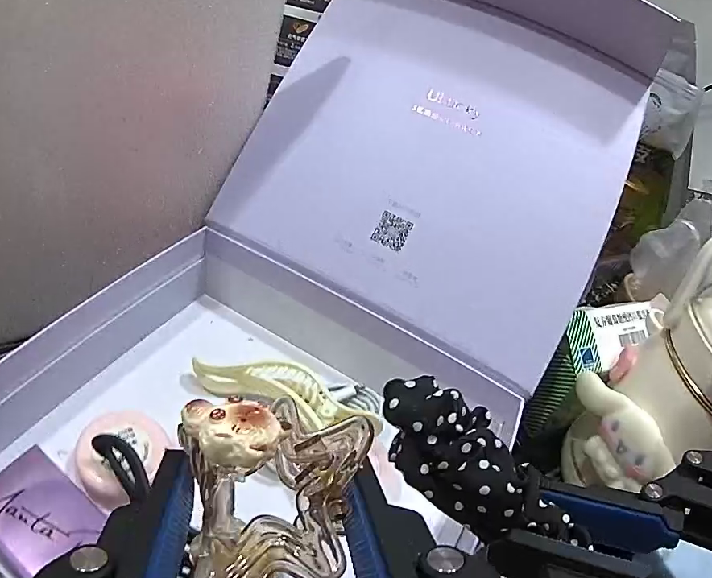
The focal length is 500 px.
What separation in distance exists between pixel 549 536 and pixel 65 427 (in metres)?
0.239

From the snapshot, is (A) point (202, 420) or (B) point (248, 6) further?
(B) point (248, 6)

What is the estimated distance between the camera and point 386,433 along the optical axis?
28.0 cm

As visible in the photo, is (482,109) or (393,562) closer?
(393,562)

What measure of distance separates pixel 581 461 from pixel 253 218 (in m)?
0.249

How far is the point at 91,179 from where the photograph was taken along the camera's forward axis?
24.4 cm

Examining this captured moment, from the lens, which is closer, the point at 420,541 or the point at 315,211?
the point at 420,541

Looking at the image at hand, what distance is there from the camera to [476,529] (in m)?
0.142

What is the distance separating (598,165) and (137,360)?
0.302 metres

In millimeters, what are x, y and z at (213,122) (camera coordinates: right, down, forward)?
(-82, -102, 279)

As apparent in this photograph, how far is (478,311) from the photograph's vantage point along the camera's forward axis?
267mm

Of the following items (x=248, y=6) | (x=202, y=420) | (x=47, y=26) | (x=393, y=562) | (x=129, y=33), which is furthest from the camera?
(x=248, y=6)

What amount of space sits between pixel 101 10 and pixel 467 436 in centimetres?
24.5

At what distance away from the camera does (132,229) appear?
0.915ft

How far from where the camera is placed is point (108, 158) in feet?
0.801

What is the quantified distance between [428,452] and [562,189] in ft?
0.624

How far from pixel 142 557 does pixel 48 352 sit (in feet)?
0.620

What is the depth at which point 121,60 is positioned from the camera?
0.217m

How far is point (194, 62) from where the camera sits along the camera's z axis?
0.246 meters

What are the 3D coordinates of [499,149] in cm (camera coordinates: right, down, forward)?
(8.6, -8.2, 27.5)

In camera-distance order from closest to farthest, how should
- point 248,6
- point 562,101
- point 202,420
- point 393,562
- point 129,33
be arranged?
point 393,562, point 202,420, point 129,33, point 248,6, point 562,101

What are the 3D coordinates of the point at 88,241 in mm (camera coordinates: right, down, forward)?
(-158, -32, 263)

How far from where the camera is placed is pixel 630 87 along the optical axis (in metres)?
0.266
